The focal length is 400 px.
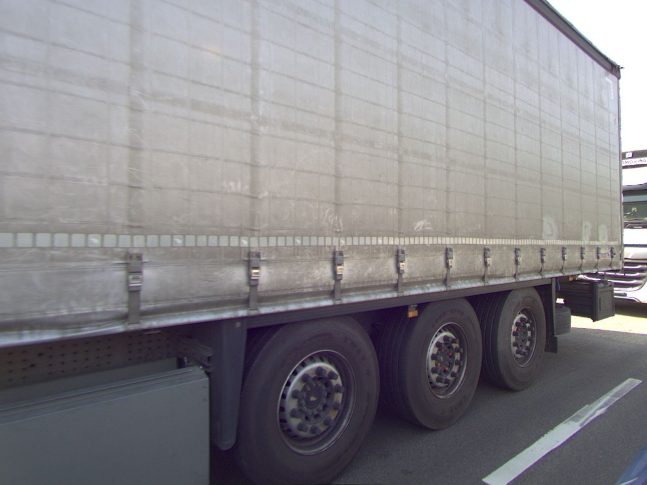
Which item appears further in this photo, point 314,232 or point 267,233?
point 314,232

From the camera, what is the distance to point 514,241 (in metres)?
3.71

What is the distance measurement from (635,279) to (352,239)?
338 inches

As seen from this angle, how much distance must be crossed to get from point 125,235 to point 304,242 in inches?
35.8

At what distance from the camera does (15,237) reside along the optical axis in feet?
4.71

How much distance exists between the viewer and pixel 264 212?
2109mm

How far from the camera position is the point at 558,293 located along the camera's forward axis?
549 cm

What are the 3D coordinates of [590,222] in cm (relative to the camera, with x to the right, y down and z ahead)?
(339, -24, 493)

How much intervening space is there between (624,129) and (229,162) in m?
6.20

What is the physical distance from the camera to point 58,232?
1.52m

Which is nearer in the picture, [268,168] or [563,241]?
[268,168]

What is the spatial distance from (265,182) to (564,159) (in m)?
3.87

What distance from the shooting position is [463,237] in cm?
310

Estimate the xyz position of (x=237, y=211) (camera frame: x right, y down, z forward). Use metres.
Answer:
(-0.42, -0.15, 1.99)

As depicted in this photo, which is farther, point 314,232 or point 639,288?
point 639,288

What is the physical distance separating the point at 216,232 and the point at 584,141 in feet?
16.0

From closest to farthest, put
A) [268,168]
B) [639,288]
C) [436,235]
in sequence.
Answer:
[268,168], [436,235], [639,288]

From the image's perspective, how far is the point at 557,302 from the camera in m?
5.32

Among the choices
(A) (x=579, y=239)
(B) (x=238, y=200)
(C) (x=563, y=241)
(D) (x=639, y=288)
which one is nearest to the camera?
(B) (x=238, y=200)

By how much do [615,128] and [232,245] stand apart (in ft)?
19.5

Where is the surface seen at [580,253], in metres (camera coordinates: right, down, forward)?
(3.06, 0.12, 4.65)

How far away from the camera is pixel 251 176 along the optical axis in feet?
6.72

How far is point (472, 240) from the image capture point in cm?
315
